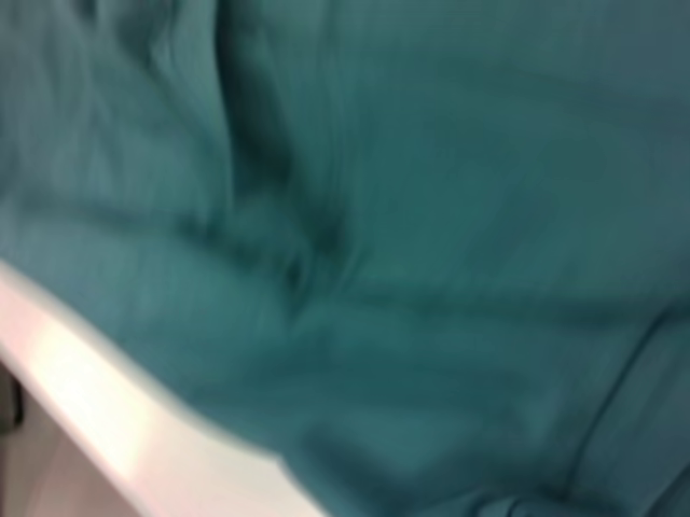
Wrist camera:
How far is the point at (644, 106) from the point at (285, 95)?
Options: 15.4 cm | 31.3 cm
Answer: 15.4 cm
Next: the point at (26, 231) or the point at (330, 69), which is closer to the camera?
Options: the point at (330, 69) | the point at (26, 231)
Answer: the point at (330, 69)
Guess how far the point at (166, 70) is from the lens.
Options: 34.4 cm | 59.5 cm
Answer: 34.4 cm
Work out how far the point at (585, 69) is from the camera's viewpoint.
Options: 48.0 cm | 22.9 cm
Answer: 22.9 cm
